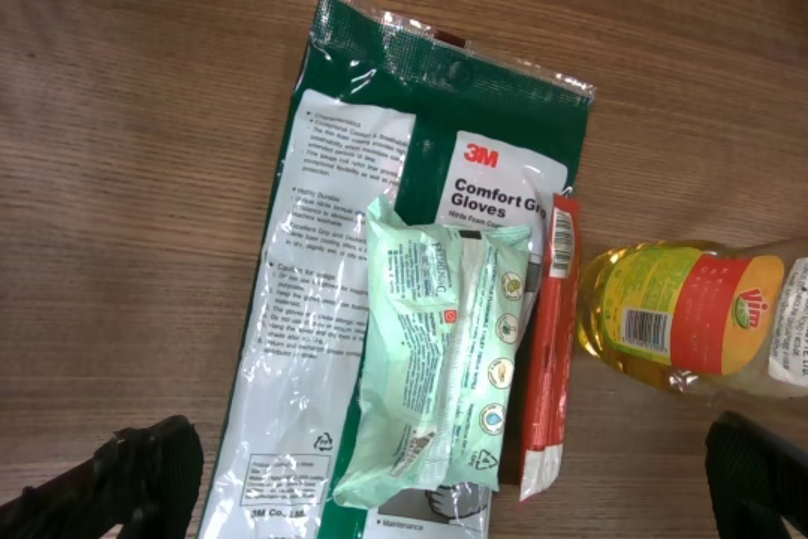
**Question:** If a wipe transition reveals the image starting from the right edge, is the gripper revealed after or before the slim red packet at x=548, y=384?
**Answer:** after

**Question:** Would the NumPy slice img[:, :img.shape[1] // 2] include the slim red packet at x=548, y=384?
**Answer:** no

